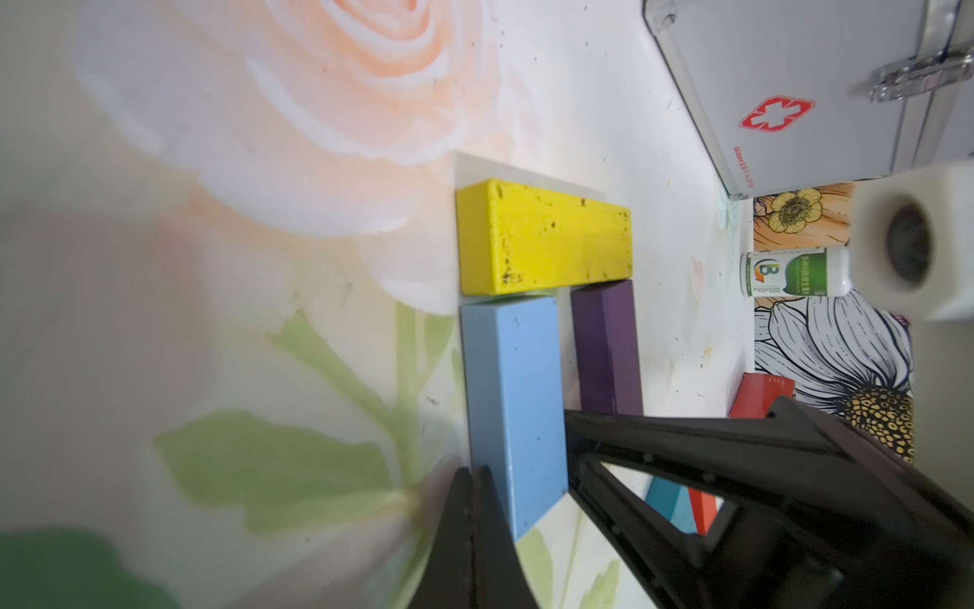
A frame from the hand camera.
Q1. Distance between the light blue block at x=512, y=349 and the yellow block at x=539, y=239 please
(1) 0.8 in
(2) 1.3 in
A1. (2) 1.3 in

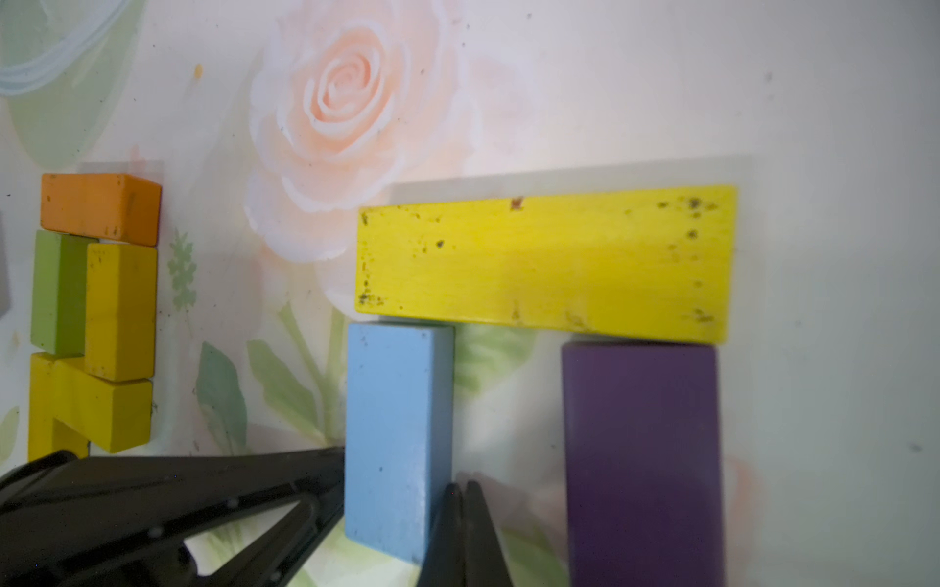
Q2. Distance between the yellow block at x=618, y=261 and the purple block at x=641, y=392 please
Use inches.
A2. 1.0 in.

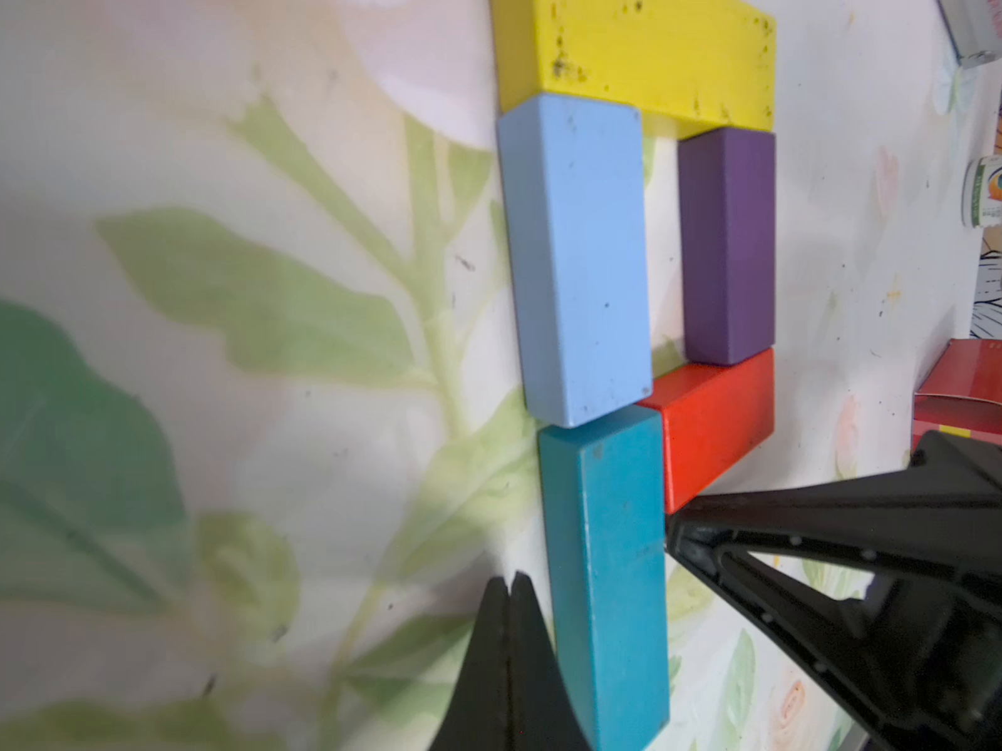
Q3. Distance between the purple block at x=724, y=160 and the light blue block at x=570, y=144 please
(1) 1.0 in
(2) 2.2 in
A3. (2) 2.2 in

